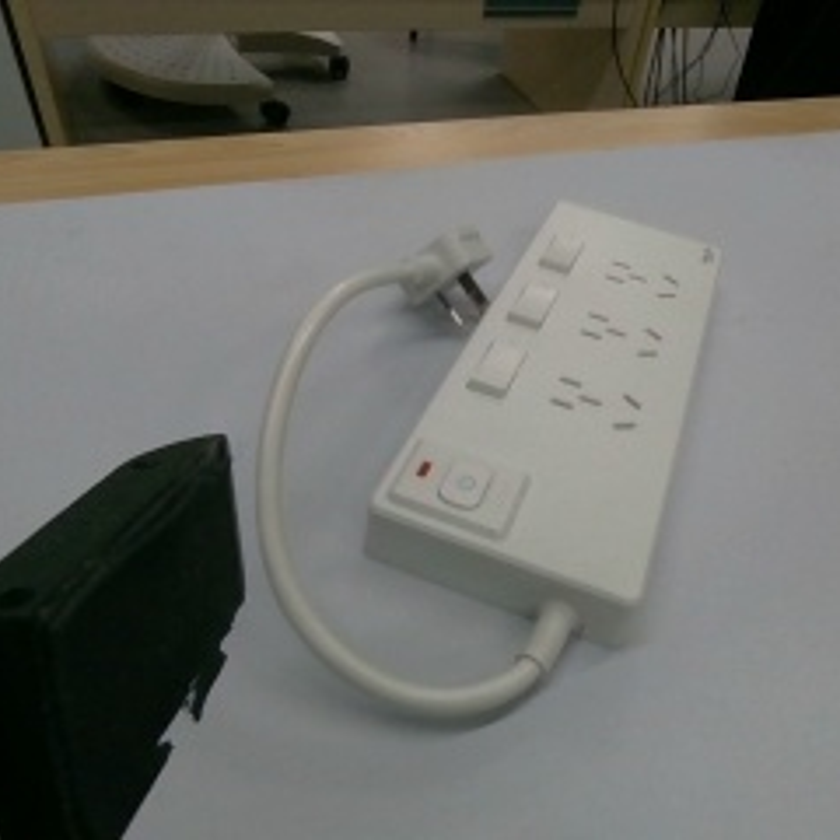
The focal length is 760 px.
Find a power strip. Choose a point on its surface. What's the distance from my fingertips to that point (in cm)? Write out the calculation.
Where the fingertips would meet: at (559, 470), depth ≈ 11.4 cm
Power strip: at (558, 397), depth ≈ 27.2 cm
Ahead = object depth - fingertip depth = 27.2 - 11.4 = 15.8 cm
Right of the fingertips ≈ 1.3 cm
Down from the fingertips ≈ -1.6 cm
Distance = √(ahead² + right² + down²) = √(15.8² + 1.3² + (-1.6)²) = 15.9 cm
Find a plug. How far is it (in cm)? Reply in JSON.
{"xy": [449, 278], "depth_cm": 31.1}
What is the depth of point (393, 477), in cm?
23.6
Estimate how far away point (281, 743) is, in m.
0.199
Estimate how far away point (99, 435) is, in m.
0.263
